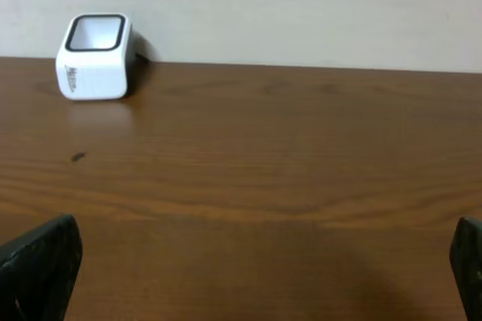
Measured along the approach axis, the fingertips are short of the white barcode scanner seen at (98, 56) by 39 cm.
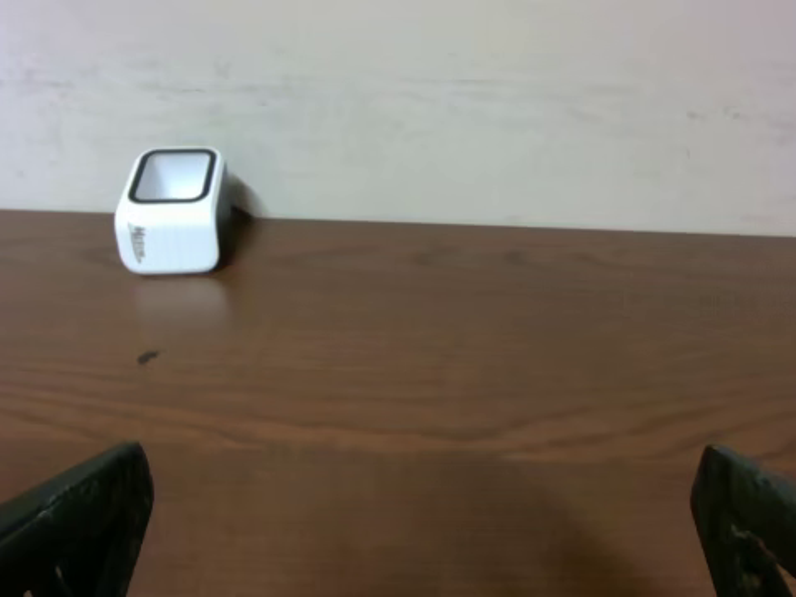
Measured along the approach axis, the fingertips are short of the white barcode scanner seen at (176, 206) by 39 cm.
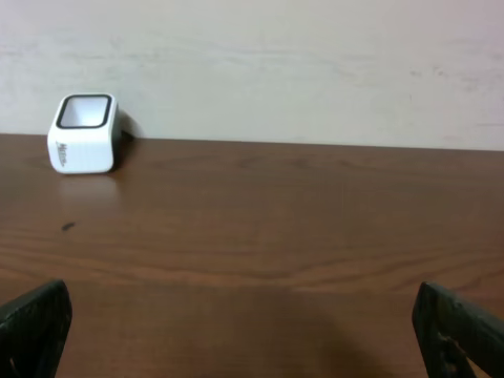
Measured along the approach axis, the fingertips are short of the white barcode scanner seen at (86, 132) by 39 cm.
